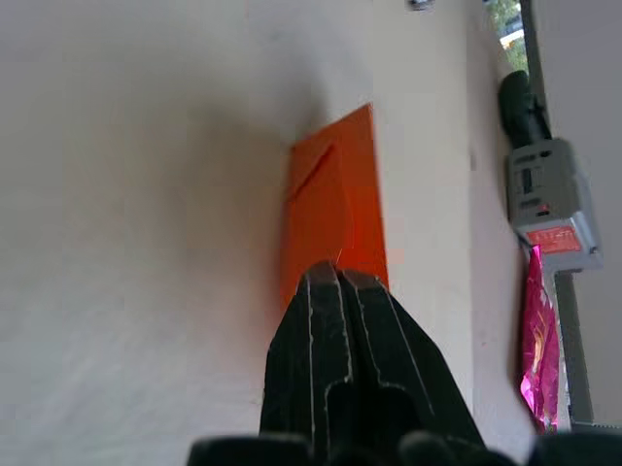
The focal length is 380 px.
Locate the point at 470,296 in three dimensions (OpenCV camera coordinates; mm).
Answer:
(116, 48, 274)

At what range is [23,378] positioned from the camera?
0.084 metres

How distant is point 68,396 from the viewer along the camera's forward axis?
9.0 cm

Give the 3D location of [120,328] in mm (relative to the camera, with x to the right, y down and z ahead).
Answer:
(-51, 26, 101)

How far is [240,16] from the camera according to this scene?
0.154 m

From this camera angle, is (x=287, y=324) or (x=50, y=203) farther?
(x=50, y=203)

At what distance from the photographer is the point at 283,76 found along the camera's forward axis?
6.67 inches

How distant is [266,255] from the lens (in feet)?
0.463

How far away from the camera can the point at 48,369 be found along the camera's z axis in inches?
3.46

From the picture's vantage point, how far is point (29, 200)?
9.1 centimetres

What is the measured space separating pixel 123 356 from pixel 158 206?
4.3cm

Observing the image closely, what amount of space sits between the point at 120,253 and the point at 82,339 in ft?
0.078

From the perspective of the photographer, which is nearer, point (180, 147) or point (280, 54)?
point (180, 147)

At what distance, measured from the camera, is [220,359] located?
0.389 ft

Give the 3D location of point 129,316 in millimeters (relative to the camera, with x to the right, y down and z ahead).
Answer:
(-49, 24, 103)

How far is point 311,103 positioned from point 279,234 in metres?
0.072

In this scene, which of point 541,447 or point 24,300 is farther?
point 24,300

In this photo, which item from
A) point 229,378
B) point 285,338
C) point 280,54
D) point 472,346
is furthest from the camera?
point 472,346

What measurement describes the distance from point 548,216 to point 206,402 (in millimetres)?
383

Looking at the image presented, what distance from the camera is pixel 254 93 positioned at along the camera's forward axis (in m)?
0.154

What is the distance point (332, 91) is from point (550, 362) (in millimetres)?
337

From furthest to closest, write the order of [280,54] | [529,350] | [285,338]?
1. [529,350]
2. [280,54]
3. [285,338]
